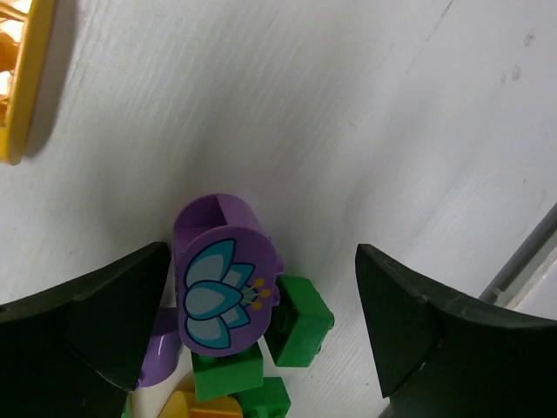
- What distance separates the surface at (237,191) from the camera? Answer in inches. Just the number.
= 5.8
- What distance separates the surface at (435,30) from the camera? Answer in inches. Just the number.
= 5.7
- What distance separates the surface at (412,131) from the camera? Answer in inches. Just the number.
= 6.4
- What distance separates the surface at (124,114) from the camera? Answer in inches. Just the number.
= 4.8
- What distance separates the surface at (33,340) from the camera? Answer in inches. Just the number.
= 2.7
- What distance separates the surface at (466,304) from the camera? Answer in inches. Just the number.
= 3.2
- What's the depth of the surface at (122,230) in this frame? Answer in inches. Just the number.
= 5.5
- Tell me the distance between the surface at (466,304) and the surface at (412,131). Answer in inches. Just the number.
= 4.1
